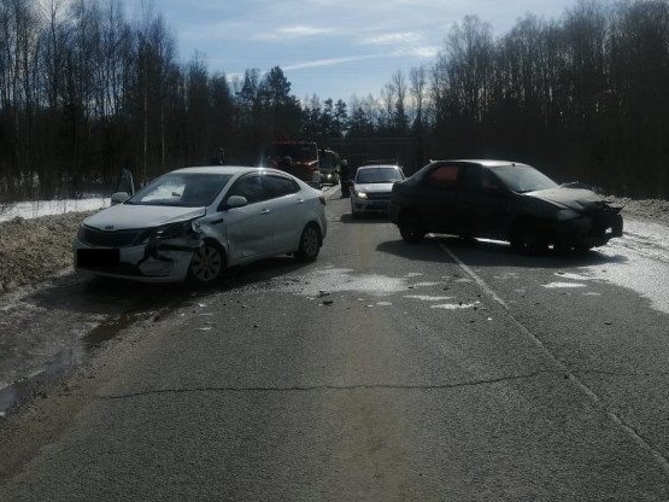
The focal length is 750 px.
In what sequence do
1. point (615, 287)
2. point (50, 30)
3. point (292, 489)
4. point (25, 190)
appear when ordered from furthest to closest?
point (50, 30)
point (25, 190)
point (615, 287)
point (292, 489)

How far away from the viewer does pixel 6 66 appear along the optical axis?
45681 millimetres

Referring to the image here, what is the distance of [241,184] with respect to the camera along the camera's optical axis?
455 inches

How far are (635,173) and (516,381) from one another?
4742 cm

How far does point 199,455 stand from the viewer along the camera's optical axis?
14.3ft

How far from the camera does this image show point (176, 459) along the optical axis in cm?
433

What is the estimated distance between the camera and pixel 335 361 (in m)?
6.46

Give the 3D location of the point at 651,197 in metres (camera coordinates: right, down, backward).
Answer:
(16.17, -2.74, -38.19)

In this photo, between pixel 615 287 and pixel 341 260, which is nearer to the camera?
pixel 615 287

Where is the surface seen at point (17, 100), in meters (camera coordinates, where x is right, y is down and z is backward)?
(-19.07, -9.03, -45.58)

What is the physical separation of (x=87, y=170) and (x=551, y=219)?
38324 millimetres

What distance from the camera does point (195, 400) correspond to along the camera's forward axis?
5448 millimetres

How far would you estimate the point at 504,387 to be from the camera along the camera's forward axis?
18.4 ft

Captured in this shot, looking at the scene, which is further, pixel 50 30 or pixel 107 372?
pixel 50 30

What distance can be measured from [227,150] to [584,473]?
7326cm

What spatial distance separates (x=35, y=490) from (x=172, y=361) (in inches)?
106

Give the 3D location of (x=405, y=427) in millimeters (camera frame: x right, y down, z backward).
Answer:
(452, 1121, -4772)

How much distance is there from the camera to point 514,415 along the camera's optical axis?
4.98 meters

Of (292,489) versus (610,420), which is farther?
(610,420)

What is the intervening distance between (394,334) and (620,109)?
2207 inches

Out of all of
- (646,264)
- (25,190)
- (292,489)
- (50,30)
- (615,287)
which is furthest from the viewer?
(50,30)

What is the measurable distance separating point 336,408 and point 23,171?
33197mm

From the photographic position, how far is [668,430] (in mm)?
4648
